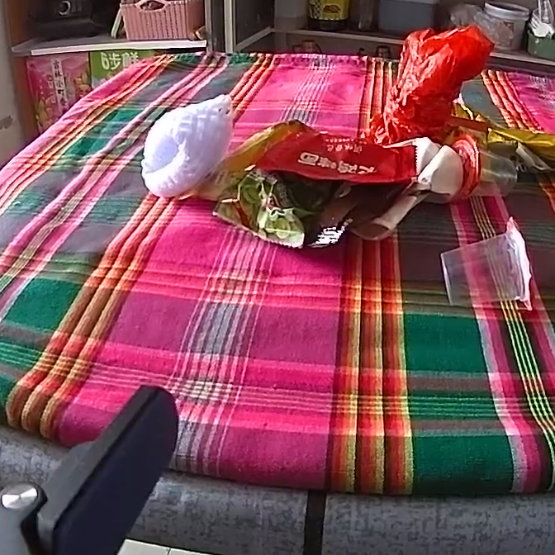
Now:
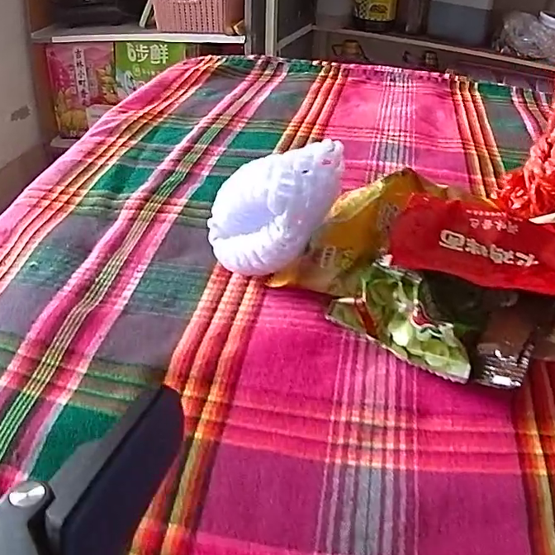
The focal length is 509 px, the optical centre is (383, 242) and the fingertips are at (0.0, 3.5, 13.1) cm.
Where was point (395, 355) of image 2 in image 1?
[261, 238]
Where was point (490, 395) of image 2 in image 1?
[325, 259]
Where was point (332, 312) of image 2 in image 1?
[217, 210]
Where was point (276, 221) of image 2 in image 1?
[180, 150]
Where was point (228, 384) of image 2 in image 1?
[143, 259]
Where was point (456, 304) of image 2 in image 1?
[309, 202]
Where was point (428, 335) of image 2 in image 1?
[276, 216]
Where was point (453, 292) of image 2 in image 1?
[306, 193]
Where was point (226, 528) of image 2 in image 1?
[124, 339]
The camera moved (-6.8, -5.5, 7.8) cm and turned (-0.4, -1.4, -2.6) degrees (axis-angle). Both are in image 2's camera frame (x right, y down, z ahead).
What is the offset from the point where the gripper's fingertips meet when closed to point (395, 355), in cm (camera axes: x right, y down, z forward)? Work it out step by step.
Same point in image 1: (261, 238)
Lens distortion: small
Corrected for the turn = (261, 238) rotated by (0.4, 1.4, 2.6) degrees = (274, 229)
Disparity in y = 229 - 355 = -126 px
Pixels from centre = 229 - 242 = -13 px
Depth = (focal length * move down - pixels from centre * move ahead) / disparity = (509 * (-5.5) - (-13) * 7.8) / (-126) = (-2799.5 - (-101.4)) / (-126) = -2698.1 / (-126) = 21.4 cm
Right of the camera = (x - centre x) * depth / focal length = (395 - 383) * 21.4 / 509 = 0.5 cm
Down from the camera = (y - centre y) * depth / focal length = (355 - 242) * 21.4 / 509 = 4.8 cm
Offset = (right, down, depth) - fingertips = (0.5, 4.8, 21.4) - (0.0, 3.5, 13.1) = (0.5, 1.3, 8.3) cm
If I closed now, would that point be between the fingertips? no
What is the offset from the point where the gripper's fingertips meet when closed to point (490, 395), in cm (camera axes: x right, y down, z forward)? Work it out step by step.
Same point in image 1: (325, 259)
Lens distortion: small
Corrected for the turn = (325, 259) rotated by (0.4, 1.4, 2.6) degrees = (337, 253)
Disparity in x = 337 - 490 = -153 px
Pixels from centre = 337 - 383 = -46 px
Depth = (focal length * move right - pixels from centre * move ahead) / disparity = (509 * (-6.8) - (-46) * 7.8) / (-153) = (-3461.2 - (-358.8)) / (-153) = -3102.4 / (-153) = 20.3 cm
Right of the camera ≈ 4.5 cm
Down from the camera ≈ 6.4 cm
Offset = (right, down, depth) - fingertips = (4.5, 6.4, 20.3) - (0.0, 3.5, 13.1) = (4.5, 2.9, 7.2) cm
If I closed now, would that point be between the fingertips? no
